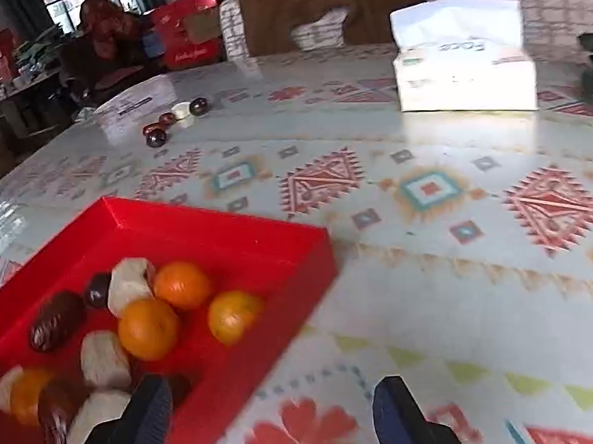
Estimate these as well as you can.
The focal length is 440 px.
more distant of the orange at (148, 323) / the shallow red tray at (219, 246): the shallow red tray
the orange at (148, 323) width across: 34 mm
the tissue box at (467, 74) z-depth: 345 mm
